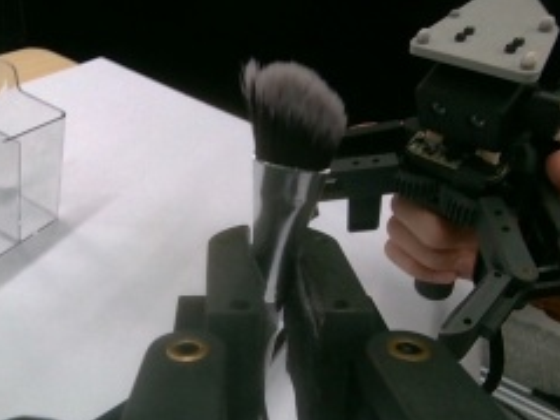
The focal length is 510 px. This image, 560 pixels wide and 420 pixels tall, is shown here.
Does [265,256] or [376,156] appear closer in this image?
[265,256]

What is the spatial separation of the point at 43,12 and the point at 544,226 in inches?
47.99

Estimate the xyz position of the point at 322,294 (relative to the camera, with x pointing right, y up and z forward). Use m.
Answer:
(0.006, -0.013, 0.079)

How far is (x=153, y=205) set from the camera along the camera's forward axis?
0.41 m

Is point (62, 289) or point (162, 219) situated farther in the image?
point (162, 219)

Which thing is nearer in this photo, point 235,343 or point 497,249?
point 235,343

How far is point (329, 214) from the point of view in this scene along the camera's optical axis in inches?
18.90

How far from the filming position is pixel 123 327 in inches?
11.79

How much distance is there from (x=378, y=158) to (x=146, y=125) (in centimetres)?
31.3

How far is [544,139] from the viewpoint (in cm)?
26.0

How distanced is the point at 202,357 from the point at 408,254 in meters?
0.26

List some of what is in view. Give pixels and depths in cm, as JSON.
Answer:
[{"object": "makeup brush", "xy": [291, 132], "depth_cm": 7.5}]

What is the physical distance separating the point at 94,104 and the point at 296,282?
0.49 m

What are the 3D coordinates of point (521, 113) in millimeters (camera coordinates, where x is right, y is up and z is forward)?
(109, 44, 249)

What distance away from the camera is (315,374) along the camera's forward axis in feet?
0.25

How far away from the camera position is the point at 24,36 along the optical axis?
1.18 metres

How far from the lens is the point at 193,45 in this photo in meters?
1.00

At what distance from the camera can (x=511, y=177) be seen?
25.6 cm
